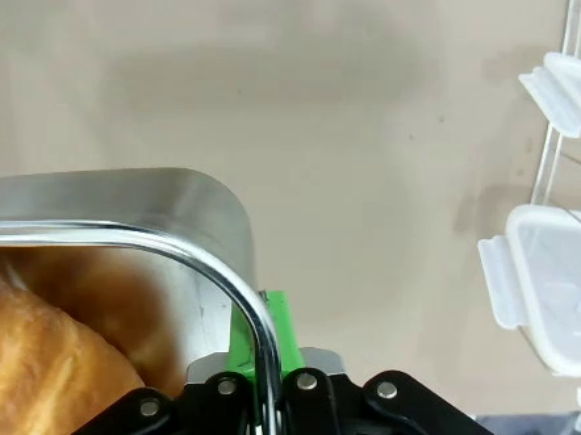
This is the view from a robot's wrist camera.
For this image, determine the depth of the surface at column 410, row 417. A rough figure will do. Write numbers in words. Answer: nine centimetres
Using depth, how far is the surface at column 540, row 7 from the surface at column 381, row 298? A rough figure will do. Write numbers in words. Answer: twenty-seven centimetres
How far would I have to move to get from the surface at column 318, row 429 to the surface at column 460, row 136 in a straight line? A rough figure will do. Write numbers in words. Answer: thirty centimetres
Distance of the surface at column 460, row 136 from the lens? A rough figure will do. Write numbers in words. Answer: thirty-four centimetres
the depth at the surface at column 201, row 113? A rough figure will do. Write numbers in words. Answer: thirty-four centimetres
does the surface at column 540, row 7 sit further than 70 centimetres away from the lens
True or false? Answer: false
Estimate the camera's range to the surface at column 559, row 200. A rough figure will do. Write numbers in words. Answer: thirty-six centimetres
